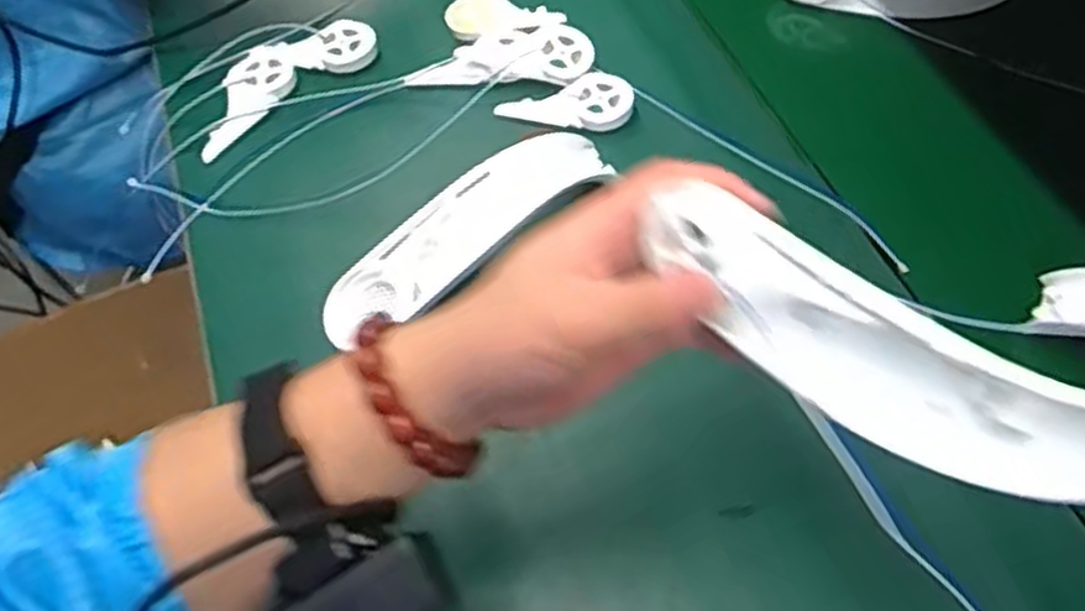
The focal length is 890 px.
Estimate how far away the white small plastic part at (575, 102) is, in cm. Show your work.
Edge pixels: (497, 105), (630, 120)
Physical size: about 9.3 cm
Size in pixels = sqrt((630 - 497)^2 + (120 - 105)^2) = 134 px
Distance = focal length * physical size / size in pixels = 890 * 9.3 / 134 = 61.8 cm
